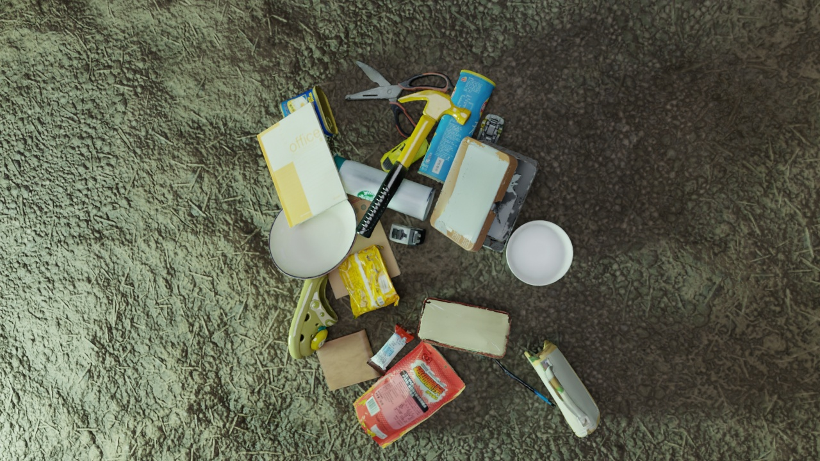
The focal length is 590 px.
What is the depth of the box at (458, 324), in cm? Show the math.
Edge pixels: (419, 319), (508, 336)
True size across the view ≈ 17.0 cm
Size in pixels = √((508 - 419)² + (336 - 319)²) = 91 px
Depth = focal length × true size / size in pixels = 590 × 17.0 / 91 = 110.2 cm
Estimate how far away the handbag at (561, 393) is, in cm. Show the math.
Edge pixels: (542, 349), (593, 431)
True size across the view ≈ 17.1 cm
Size in pixels = √((593 - 542)² + (431 - 349)²) = 97 px
Depth = focal length × true size / size in pixels = 590 × 17.1 / 97 = 104.0 cm
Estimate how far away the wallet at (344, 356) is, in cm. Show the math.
Edge pixels: (322, 369), (373, 352)
True size across the view ≈ 10.8 cm
Size in pixels = √((373 - 322)² + (369 - 352)²) = 54 px
Depth = focal length × true size / size in pixels = 590 × 10.8 / 54 = 118.0 cm
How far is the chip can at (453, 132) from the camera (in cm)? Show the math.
Edge pixels: (479, 74), (433, 179)
True size across the view ≈ 21.9 cm
Size in pixels = √((479 - 433)² + (179 - 74)²) = 115 px
Depth = focal length × true size / size in pixels = 590 × 21.9 / 115 = 112.4 cm
